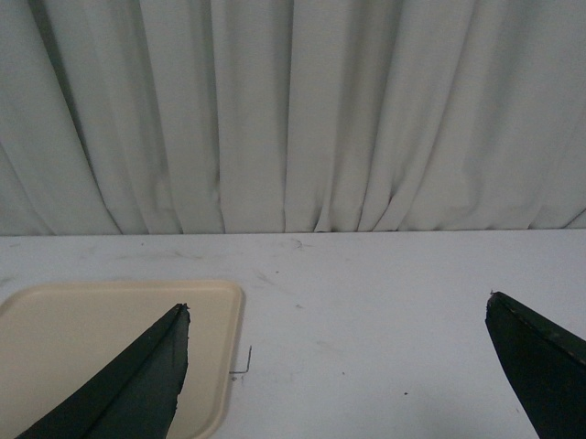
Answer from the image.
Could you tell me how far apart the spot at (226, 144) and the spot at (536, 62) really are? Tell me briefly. I get 425 millimeters.
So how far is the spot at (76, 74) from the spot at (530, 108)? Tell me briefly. Approximately 621 millimeters.
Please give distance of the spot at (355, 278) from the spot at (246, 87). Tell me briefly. Roughly 309 millimeters in a straight line.
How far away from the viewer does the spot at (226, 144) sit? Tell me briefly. That's 522 millimeters.
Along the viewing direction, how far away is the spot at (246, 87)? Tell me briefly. Maybe 479 millimeters.
